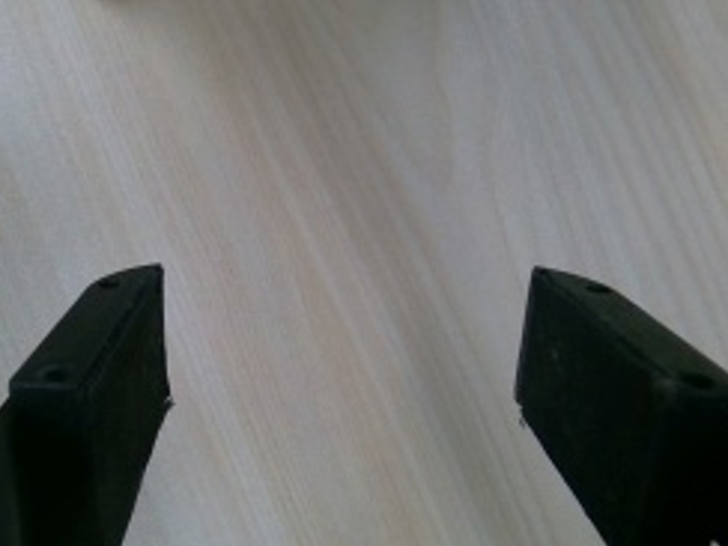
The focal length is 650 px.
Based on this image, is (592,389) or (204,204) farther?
(204,204)

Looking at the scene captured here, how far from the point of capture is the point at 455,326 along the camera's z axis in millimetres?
224

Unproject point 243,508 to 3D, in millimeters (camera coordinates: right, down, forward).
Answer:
(-42, 82, 221)

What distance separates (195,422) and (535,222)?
13.3cm

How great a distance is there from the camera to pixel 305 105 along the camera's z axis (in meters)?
0.211

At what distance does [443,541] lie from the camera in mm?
230

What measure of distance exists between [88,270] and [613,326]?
0.572 ft

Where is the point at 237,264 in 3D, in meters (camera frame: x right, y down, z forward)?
(-0.043, -0.003, 0.214)

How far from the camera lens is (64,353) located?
0.234 ft

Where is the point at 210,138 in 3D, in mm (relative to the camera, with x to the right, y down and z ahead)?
(-51, -44, 209)

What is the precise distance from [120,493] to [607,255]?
189 mm

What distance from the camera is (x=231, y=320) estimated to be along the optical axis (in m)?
0.215

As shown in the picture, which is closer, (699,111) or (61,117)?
(61,117)

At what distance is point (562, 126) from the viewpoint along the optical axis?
222mm

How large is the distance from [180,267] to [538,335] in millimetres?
141

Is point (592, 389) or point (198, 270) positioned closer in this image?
point (592, 389)

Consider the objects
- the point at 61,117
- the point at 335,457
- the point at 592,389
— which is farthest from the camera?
the point at 335,457

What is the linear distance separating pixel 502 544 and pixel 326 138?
15.2cm

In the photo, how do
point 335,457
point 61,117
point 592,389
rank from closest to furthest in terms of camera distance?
1. point 592,389
2. point 61,117
3. point 335,457

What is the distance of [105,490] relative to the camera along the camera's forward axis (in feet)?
0.234

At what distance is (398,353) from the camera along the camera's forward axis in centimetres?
22.2

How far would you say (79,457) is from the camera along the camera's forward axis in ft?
0.218

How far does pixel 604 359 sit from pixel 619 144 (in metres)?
0.158
